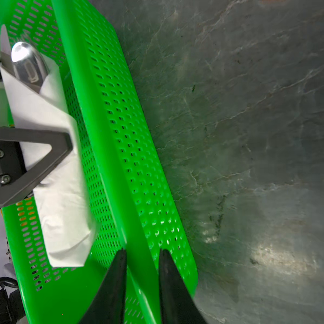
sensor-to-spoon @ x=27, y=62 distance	13.2 cm.
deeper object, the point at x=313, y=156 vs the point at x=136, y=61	The point at x=136, y=61.
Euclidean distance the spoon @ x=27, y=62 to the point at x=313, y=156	21.7 cm.
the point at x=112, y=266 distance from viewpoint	8.1 cm.
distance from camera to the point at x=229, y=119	15.5 cm.
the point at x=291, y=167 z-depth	13.8 cm.
